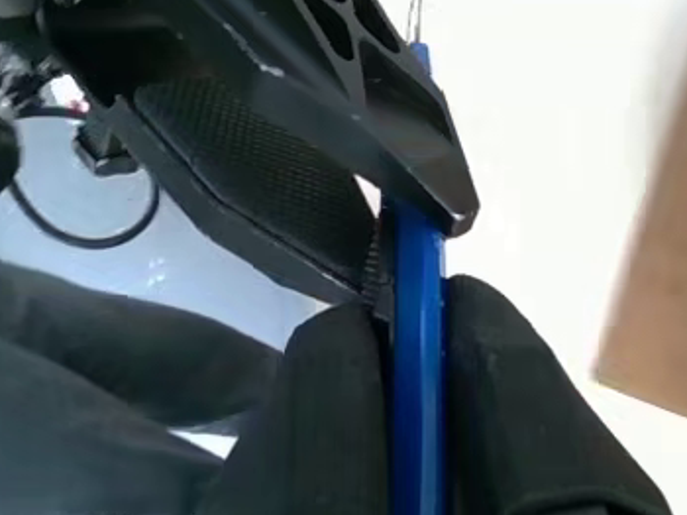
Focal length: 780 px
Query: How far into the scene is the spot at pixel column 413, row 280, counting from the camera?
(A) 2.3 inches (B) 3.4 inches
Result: (B)
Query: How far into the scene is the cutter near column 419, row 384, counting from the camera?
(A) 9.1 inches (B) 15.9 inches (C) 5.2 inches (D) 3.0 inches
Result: (D)
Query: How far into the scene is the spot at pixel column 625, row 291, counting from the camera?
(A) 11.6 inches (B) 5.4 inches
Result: (B)
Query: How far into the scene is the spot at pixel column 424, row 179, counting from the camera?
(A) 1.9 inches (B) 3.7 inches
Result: (B)
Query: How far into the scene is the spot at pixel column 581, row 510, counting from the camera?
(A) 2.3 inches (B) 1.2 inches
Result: (A)
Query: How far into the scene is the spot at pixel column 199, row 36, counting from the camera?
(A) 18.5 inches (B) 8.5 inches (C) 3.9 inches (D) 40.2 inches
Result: (C)
